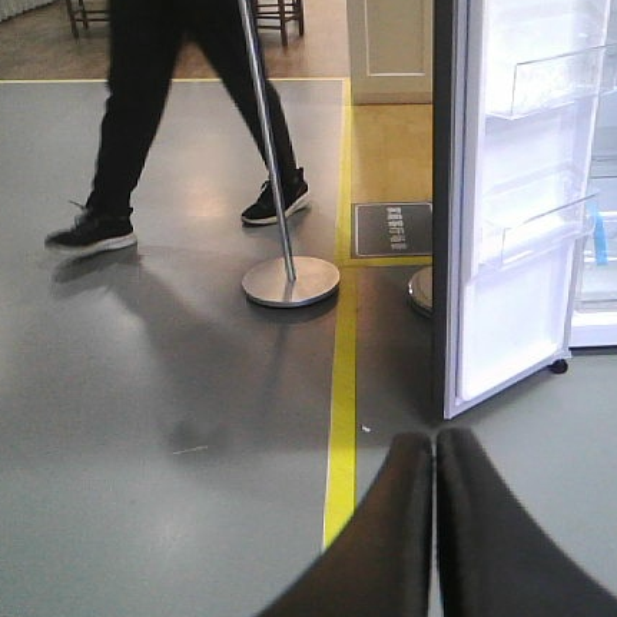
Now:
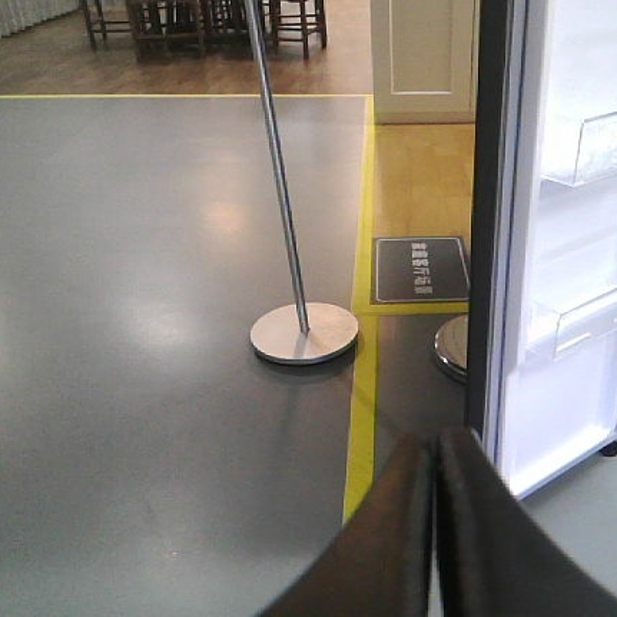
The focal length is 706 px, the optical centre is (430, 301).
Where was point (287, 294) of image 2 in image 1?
[274, 249]
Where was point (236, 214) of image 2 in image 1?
[224, 184]
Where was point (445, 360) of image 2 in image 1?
[418, 302]
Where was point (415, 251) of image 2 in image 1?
[391, 214]
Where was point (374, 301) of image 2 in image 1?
[354, 255]
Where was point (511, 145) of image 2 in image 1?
[462, 88]
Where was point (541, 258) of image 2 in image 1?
[490, 186]
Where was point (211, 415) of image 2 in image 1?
[210, 348]
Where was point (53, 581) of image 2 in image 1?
[81, 475]
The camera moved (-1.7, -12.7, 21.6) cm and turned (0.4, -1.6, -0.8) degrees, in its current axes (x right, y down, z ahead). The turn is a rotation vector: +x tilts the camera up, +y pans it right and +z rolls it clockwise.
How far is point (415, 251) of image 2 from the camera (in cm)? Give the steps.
Match in image 1: (391, 214)
Lens distortion: small
Corrected for the turn = (391, 214) rotated by (-0.4, 1.6, 0.8) degrees = (412, 219)
Shift in y = 219 - 251 = -32 px
Pixels from centre = 219 - 301 = -82 px
Depth = (focal length * move down - pixels from centre * move ahead) / shift = (706 * (-12.7) - (-82) * 21.6) / (-32) = (-8966.2 - (-1771.2)) / (-32) = -7195 / (-32) = 224.8 cm
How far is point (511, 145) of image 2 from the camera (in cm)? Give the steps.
Match in image 1: (462, 88)
Lens distortion: small
Corrected for the turn = (462, 88) rotated by (-0.4, 1.6, 0.8) degrees = (485, 94)
Shift in y = 94 - 145 = -51 px
Pixels from centre = 94 - 301 = -207 px
Depth = (focal length * move down - pixels from centre * move ahead) / shift = (706 * (-12.7) - (-207) * 21.6) / (-51) = (-8966.2 - (-4471.2)) / (-51) = -4495 / (-51) = 88.1 cm
